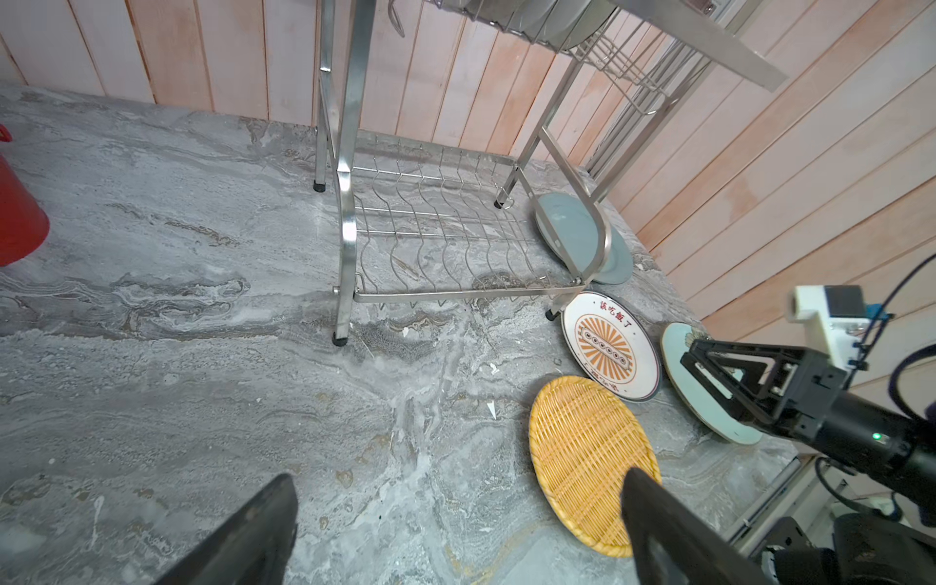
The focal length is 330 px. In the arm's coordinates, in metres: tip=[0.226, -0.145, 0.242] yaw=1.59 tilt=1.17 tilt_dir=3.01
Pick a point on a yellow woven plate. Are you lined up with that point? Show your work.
Yellow woven plate: pixel (590, 441)
Spot straight below the gripper: (352, 553)
Error right in the image ≈ 0.261 m
Error up in the image ≈ 0.107 m
Image right, in the arm's axes = (cos(yaw), sin(yaw)) = (cos(1.59), sin(1.59)) = (-0.019, 1.000)
Image up, in the arm's axes = (-sin(yaw), cos(yaw)) = (-1.000, -0.019)
Move = error right × image right + error up × image up = 0.261 × (-0.019, 1.000) + 0.107 × (-1.000, -0.019) = (-0.112, 0.259) m
New position = tip + move = (0.226, -0.145) + (-0.112, 0.259) = (0.114, 0.114) m
Length of the move = √((-0.112)² + 0.259²) = 0.282 m
Lined up (within 0.02 m)? 0.282 ≥ 0.02, so no
